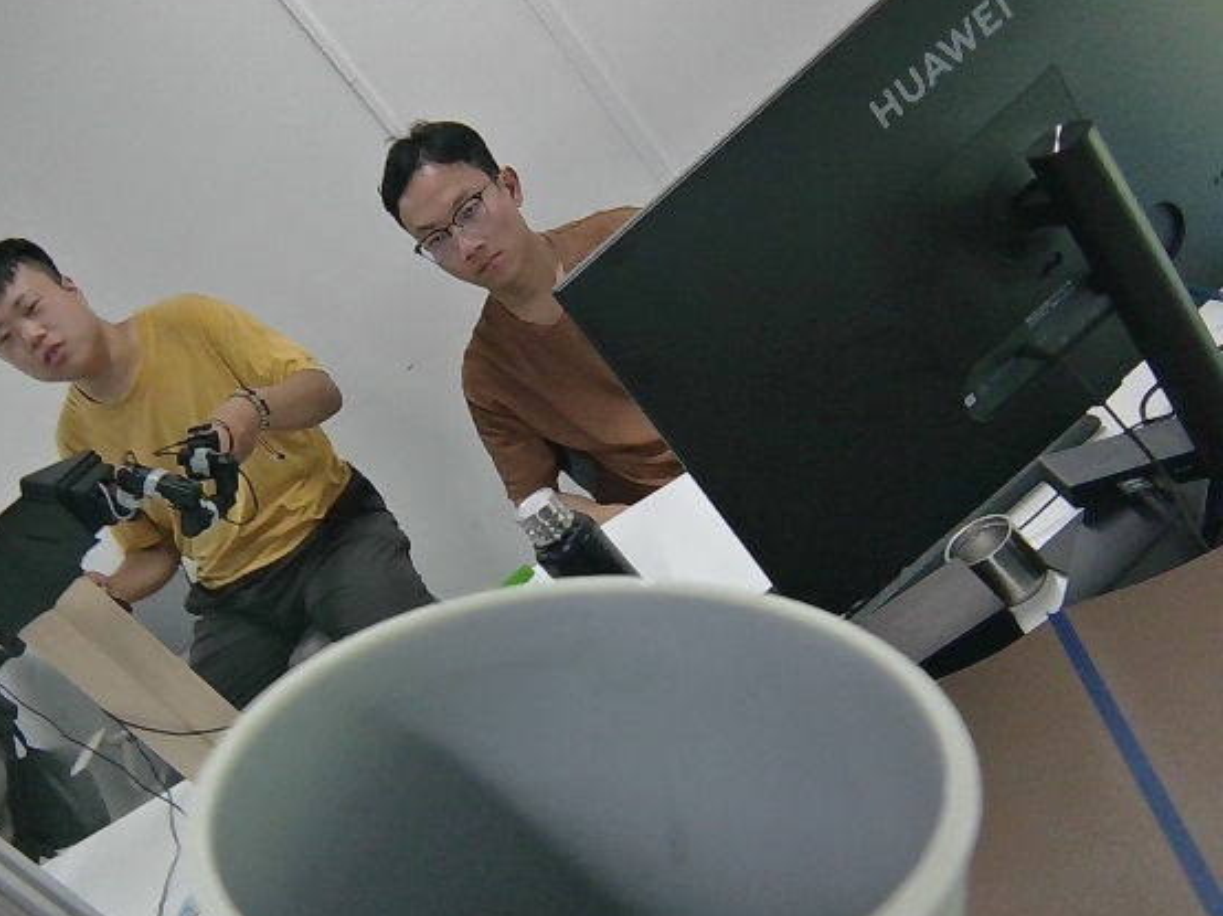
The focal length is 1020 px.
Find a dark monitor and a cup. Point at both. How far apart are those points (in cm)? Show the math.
Dark monitor: pixel (804, 312), depth: about 63.9 cm
Cup: pixel (592, 813), depth: about 15.2 cm
Gap in the image plane: about 24.0 cm
Depth gap = 63.9 - 15.2 = 48.7 cm
Distance = sqrt(gap in the image plane^2 + depth gap^2) = sqrt(24.0^2 + 48.7^2) = 54.3 cm
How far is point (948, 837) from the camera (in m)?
0.099
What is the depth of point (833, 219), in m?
0.624
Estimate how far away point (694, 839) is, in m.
0.149
